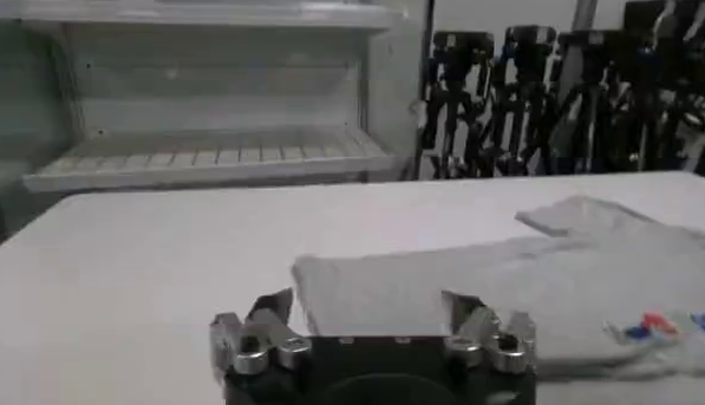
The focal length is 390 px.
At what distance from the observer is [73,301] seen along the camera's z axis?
1.239 ft

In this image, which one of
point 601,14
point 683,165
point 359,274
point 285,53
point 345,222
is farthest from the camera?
point 601,14

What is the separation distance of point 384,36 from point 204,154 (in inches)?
23.93

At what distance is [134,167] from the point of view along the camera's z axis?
95.7 centimetres

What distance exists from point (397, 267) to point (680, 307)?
0.936 ft

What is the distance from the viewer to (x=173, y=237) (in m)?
0.506

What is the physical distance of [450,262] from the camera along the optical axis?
47.2 centimetres

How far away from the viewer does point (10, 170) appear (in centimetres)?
85.4

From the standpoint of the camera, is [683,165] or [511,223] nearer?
[511,223]

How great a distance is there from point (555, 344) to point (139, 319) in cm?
37.4

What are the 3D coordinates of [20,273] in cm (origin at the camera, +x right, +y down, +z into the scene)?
(-36.7, 7.8, 41.8)

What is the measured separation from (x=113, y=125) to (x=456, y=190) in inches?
42.89

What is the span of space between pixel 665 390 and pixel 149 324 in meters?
0.429

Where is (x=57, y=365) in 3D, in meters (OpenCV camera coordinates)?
(-0.238, 0.131, 0.305)

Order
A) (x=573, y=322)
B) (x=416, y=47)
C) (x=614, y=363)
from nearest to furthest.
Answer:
(x=614, y=363), (x=573, y=322), (x=416, y=47)

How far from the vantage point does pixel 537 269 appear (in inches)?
18.02

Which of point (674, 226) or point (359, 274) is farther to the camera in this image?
point (674, 226)

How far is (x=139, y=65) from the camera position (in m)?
1.169

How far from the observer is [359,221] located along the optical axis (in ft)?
1.869

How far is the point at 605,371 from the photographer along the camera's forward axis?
0.310m

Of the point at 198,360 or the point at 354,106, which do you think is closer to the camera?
the point at 198,360

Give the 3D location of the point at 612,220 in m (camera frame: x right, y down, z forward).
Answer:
(0.390, 0.027, 0.589)

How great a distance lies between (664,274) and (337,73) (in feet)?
3.607
